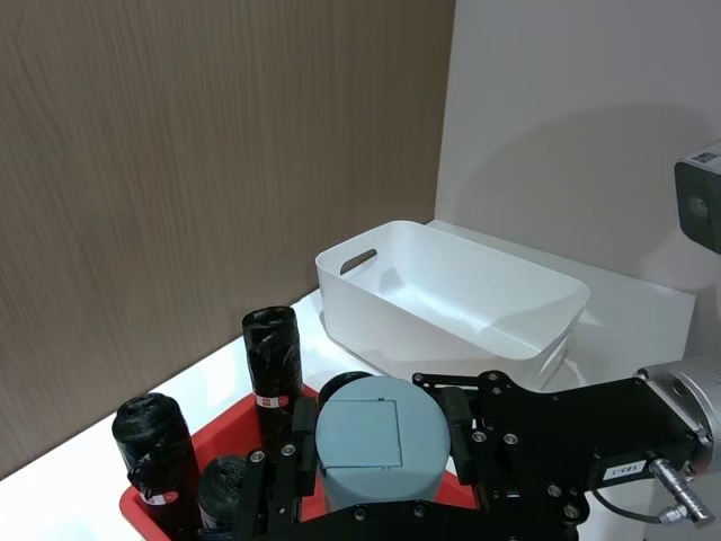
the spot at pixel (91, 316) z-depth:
44.0 cm
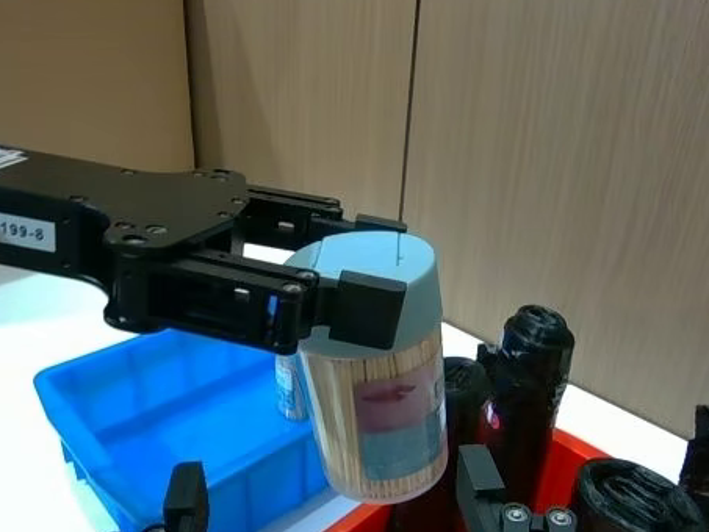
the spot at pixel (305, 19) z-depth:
69.7 cm
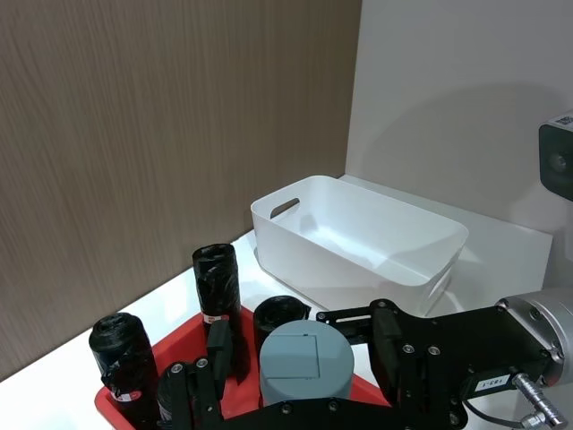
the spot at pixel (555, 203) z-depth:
69.3 cm
